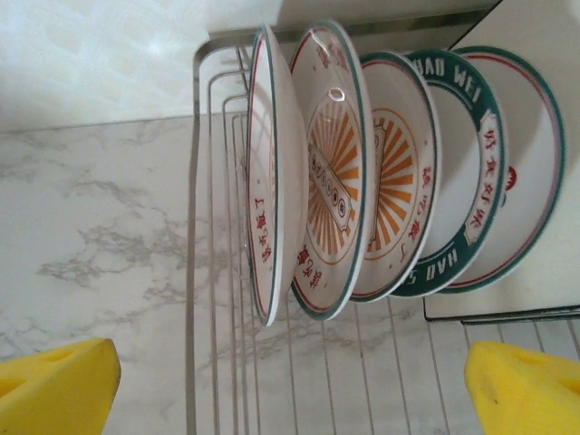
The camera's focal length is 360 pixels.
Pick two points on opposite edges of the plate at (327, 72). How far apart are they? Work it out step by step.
Real span ≈ 16.4 cm
Opposite edges: (333, 22), (334, 315)
Span in the image = √((334 − 333)² + (315 − 22)²) = 293 px
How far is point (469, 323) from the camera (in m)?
0.319
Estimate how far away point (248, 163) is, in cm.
34.8
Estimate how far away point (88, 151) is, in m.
0.401
